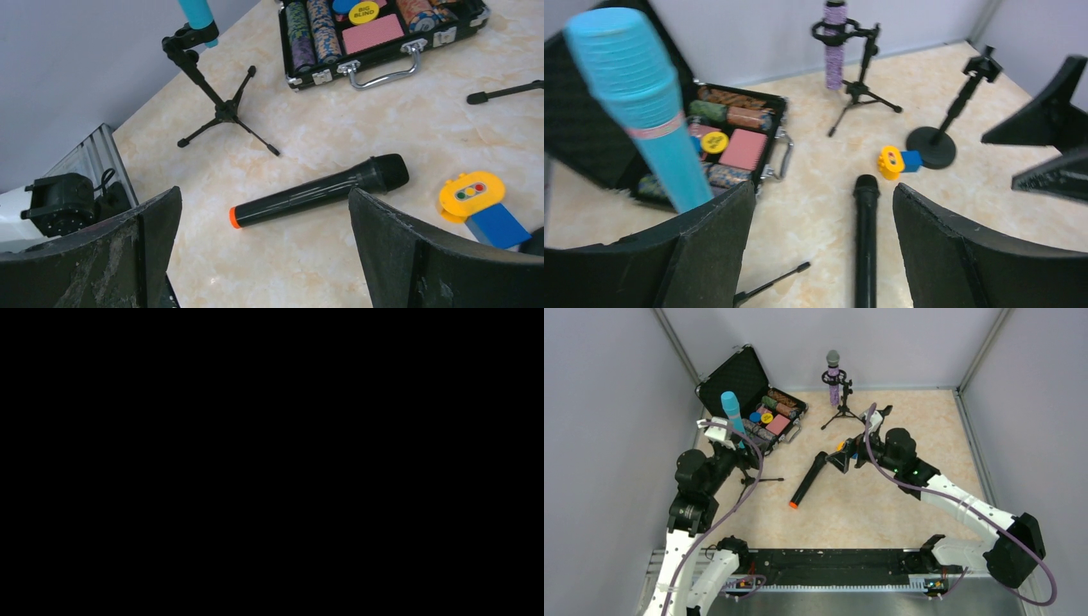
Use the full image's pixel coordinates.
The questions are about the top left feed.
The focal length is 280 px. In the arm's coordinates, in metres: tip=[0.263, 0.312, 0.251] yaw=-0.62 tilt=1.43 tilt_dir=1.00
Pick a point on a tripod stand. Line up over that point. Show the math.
Tripod stand: at (218, 109)
Going straight down, the gripper lands at: (339, 267)
Offset right in the image ≈ -0.165 m
Offset up in the image ≈ 0.263 m
Image right, in the arm's axes = (cos(yaw), sin(yaw)) = (cos(-0.62), sin(-0.62)) = (0.814, -0.581)
Image up, in the arm's axes = (-sin(yaw), cos(yaw)) = (0.581, 0.814)
Move = offset right * image right + offset up * image up = -0.165 * (0.814, -0.581) + 0.263 * (0.581, 0.814) = (0.018, 0.310) m
Goal = tip + move = (0.263, 0.312) + (0.018, 0.310) = (0.281, 0.622) m
Length of the move = sqrt(0.018^2 + 0.310^2) = 0.311 m
Lined up to begin with (within 0.02 m)? 0.311 >= 0.02, so no
